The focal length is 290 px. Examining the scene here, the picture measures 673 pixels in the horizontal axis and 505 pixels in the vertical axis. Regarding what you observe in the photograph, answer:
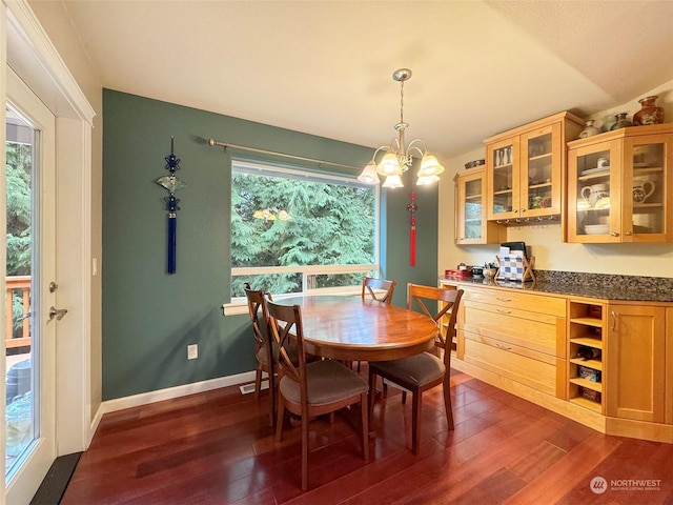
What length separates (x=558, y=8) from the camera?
56.9 inches

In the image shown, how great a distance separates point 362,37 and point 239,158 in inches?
59.6

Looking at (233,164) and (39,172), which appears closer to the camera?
(39,172)

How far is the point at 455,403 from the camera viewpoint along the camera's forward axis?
2291mm

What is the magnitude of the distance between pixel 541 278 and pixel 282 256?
2.63 m

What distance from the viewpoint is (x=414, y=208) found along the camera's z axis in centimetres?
360

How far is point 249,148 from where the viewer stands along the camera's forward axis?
103 inches

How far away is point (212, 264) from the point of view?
2.51 m

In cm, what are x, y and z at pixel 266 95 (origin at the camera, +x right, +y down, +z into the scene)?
(-55, -123, 223)

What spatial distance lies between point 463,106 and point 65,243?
2976mm

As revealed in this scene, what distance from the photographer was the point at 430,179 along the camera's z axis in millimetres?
1882

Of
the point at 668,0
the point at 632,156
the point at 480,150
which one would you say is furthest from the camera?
the point at 480,150

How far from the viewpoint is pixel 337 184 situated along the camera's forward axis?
3.29 metres

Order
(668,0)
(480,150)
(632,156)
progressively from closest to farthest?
(668,0) → (632,156) → (480,150)

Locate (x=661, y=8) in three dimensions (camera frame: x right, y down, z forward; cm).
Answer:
(163, -122, 143)

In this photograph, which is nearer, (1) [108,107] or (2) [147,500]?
(2) [147,500]

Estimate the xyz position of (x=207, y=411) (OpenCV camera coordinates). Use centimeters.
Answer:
(-97, 120, 215)

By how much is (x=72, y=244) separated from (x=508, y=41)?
279cm

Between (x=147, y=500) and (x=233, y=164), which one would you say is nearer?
(x=147, y=500)

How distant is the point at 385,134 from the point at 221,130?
1596mm

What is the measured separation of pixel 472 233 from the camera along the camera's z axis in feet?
10.9

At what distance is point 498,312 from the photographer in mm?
2596

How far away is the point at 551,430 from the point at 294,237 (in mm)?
2584
